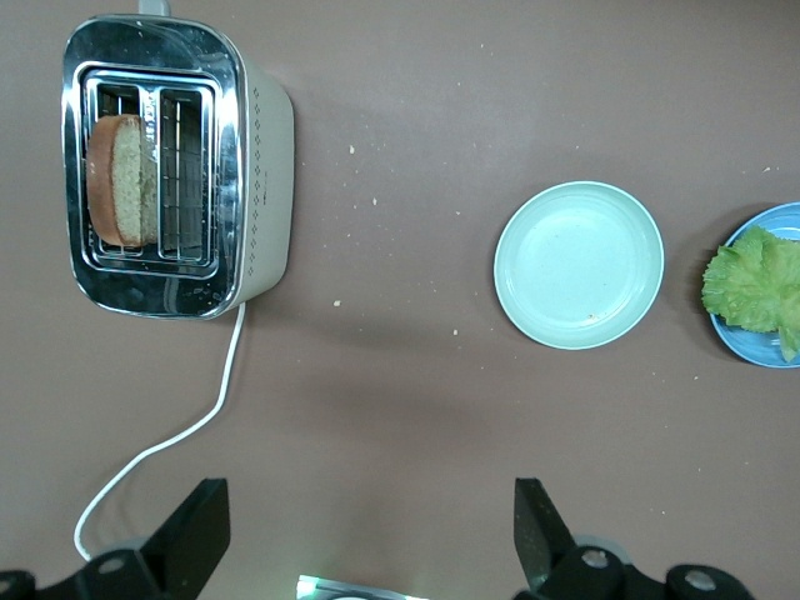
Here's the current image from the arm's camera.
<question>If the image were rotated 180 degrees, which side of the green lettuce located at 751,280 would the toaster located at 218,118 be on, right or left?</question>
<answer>right</answer>
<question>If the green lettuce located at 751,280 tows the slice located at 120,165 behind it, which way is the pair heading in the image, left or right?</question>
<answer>right</answer>
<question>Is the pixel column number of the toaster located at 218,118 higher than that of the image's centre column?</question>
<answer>no</answer>
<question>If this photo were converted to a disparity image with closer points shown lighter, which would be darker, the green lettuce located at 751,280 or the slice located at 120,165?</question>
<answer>the green lettuce</answer>
